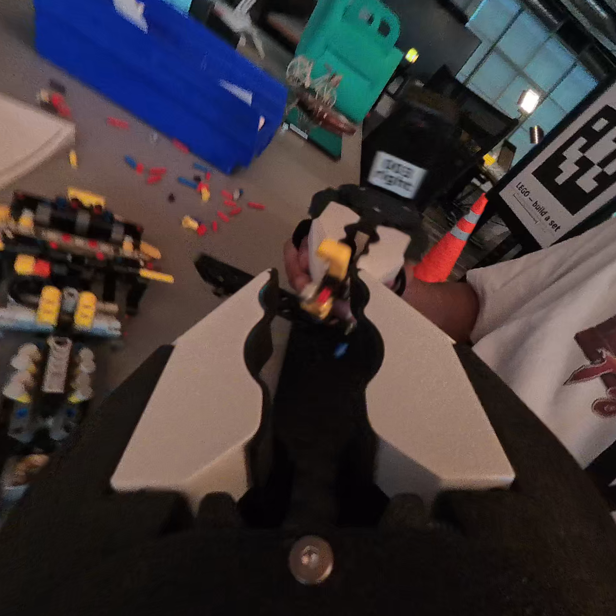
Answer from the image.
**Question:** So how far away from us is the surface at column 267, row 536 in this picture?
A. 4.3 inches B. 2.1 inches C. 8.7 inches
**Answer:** B. 2.1 inches

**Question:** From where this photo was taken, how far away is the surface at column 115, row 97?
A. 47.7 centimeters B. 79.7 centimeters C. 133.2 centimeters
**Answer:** A. 47.7 centimeters

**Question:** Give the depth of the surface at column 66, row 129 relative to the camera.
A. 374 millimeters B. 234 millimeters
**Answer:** A. 374 millimeters

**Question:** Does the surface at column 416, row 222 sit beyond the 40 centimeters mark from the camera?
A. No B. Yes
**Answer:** A. No

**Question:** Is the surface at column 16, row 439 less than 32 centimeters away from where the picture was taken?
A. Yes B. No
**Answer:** A. Yes

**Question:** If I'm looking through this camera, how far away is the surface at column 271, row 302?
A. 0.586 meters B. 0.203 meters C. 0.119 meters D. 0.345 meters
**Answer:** C. 0.119 meters

